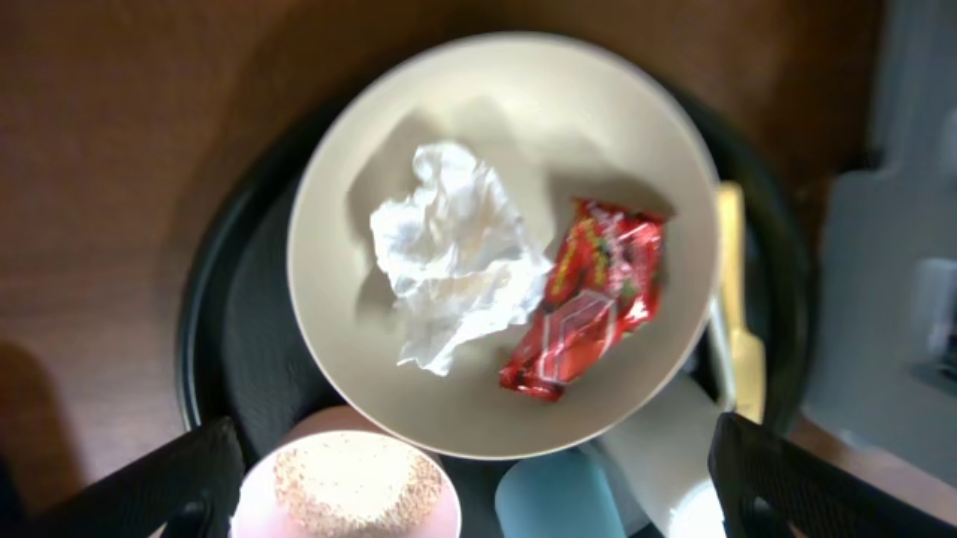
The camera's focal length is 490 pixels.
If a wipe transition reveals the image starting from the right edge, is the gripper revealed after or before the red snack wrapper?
after
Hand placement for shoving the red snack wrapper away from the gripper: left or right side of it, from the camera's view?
left
